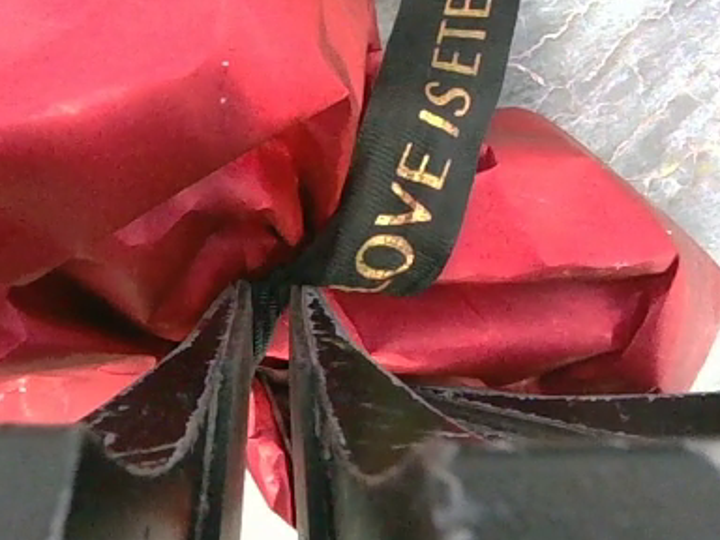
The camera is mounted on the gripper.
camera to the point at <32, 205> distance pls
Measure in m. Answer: 0.09
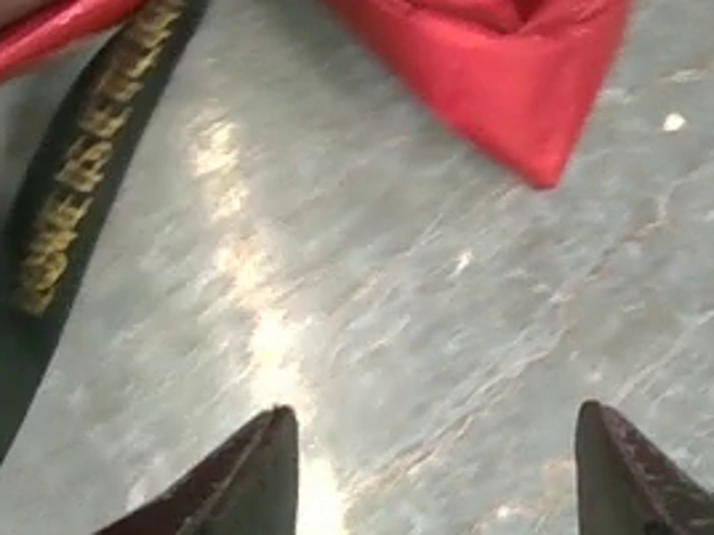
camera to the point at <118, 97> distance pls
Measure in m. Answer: 0.26
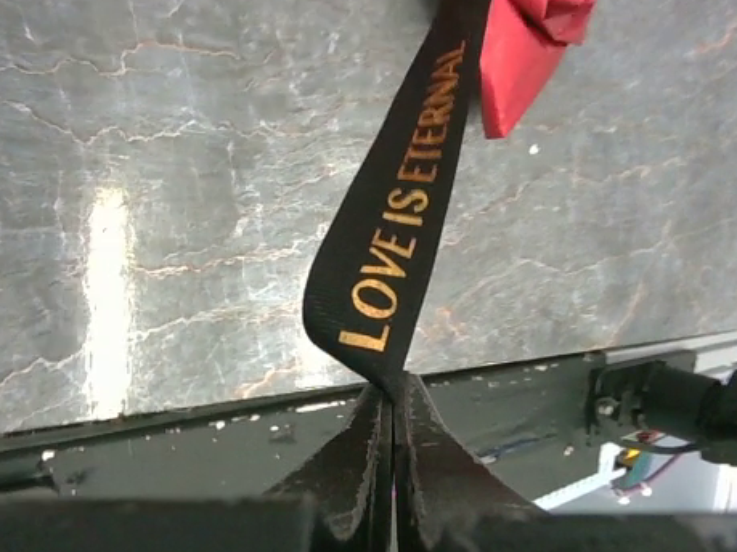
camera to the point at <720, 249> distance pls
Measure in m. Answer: 0.66
